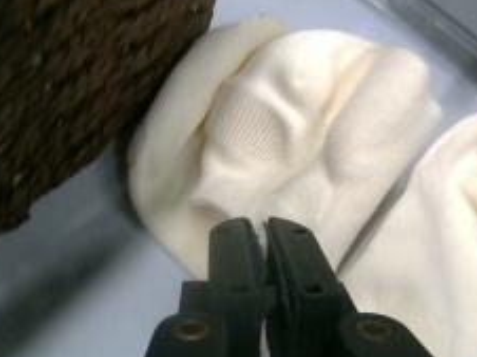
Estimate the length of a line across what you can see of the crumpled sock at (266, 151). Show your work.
Physical size ≈ 7.4 cm
Edges: (186, 265), (350, 35)
Size in the image = sqrt((350 - 186)^2 + (265 - 35)^2) = 282 px
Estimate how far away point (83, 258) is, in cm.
13.6
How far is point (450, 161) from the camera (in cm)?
12.7
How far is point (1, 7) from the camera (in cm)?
7.8
